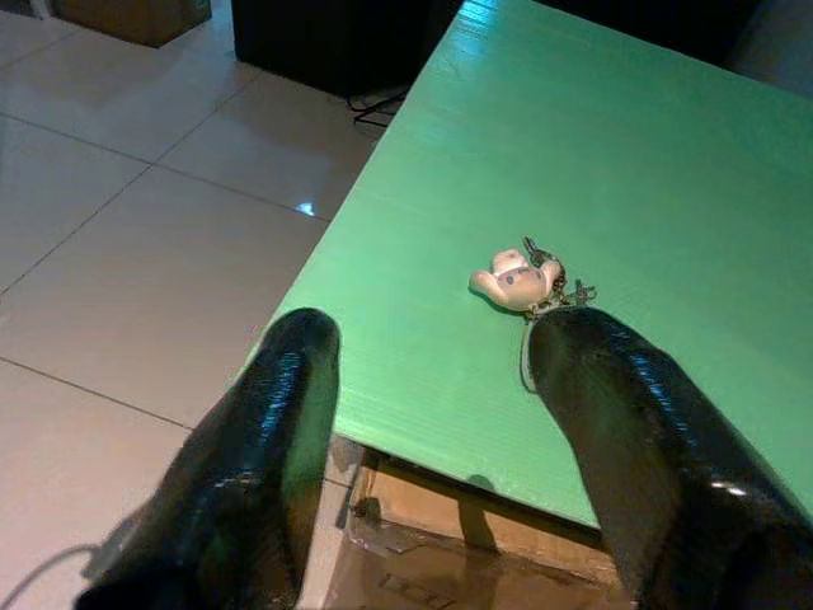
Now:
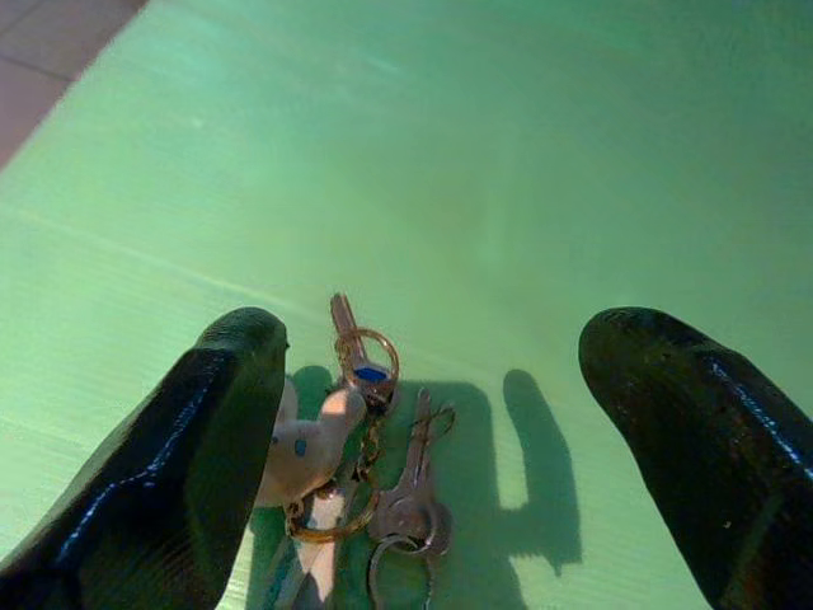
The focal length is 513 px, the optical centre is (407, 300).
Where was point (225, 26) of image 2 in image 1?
[437, 115]
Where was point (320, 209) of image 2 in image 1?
[505, 195]
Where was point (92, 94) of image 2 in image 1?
[387, 144]
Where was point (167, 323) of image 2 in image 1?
[449, 235]
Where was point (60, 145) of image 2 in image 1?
[381, 165]
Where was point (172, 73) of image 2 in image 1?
[419, 135]
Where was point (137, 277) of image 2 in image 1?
[431, 217]
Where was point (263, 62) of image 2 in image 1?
[460, 131]
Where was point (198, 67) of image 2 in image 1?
[430, 133]
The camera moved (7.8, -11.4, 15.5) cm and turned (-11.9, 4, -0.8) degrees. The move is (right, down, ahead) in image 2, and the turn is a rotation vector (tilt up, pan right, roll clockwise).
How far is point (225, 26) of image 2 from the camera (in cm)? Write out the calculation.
Match in image 1: (437, 115)
Lens distortion: small
Corrected for the turn = (437, 115) rotated by (11.9, -4, 0.8) degrees = (406, -16)
Disparity in x = 406 - 225 = 181 px
Pixels from centre = 406 - 407 = -1 px
Depth = (focal length * move right - pixels from centre * move ahead) / disparity = (513 * 7.8 - (-1) * 15.5) / 181 = (4001.4 - (-15.5)) / 181 = 4016.9 / 181 = 22.2 cm
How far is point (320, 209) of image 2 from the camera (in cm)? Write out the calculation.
Match in image 1: (505, 195)
Lens distortion: small
Corrected for the turn = (505, 195) rotated by (11.9, -4, 0.8) degrees = (476, 80)
Disparity in x = 476 - 320 = 156 px
Pixels from centre = 476 - 407 = 69 px
Depth = (focal length * move right - pixels from centre * move ahead) / disparity = (513 * 7.8 - 69 * 15.5) / 156 = (4001.4 - 1069.5) / 156 = 2931.9 / 156 = 18.8 cm
